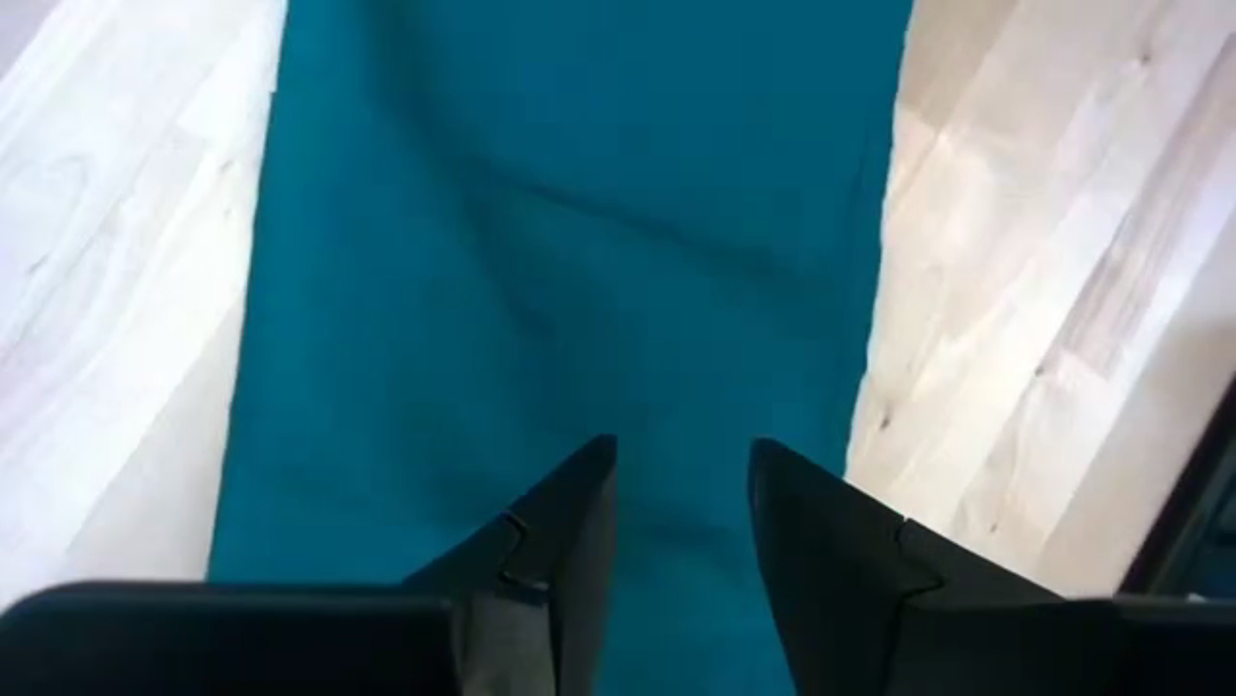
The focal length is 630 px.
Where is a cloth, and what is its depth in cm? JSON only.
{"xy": [568, 234], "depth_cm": 23.3}
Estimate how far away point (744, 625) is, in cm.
25.1
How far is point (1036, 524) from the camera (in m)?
0.275
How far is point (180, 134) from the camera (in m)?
0.210
